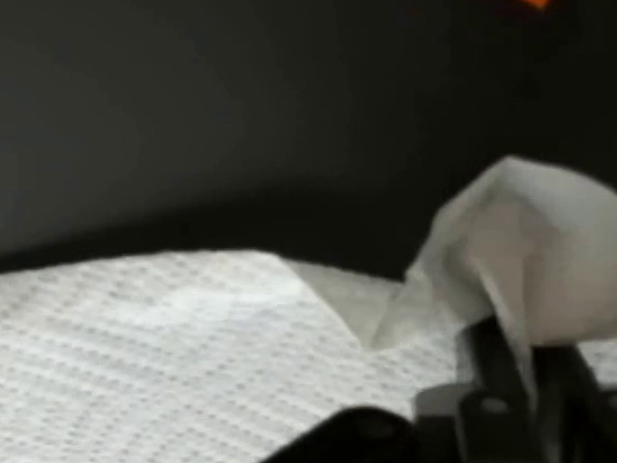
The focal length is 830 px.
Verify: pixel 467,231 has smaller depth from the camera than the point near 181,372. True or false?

True

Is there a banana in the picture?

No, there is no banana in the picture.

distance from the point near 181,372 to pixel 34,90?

Just about 6.6 cm.

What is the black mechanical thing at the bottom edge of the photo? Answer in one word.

Gripper

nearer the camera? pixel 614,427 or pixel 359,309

Pixel 614,427, I think.

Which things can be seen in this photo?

A white textured sheet, a crumpled piece of thin white material, a black gripper, a dark surface and a small bit of orange are in view.

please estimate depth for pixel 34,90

Pixel 34,90 sits about 15.2 cm away.

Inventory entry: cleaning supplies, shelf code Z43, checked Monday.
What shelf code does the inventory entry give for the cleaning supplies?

The shelf code given is Z43.

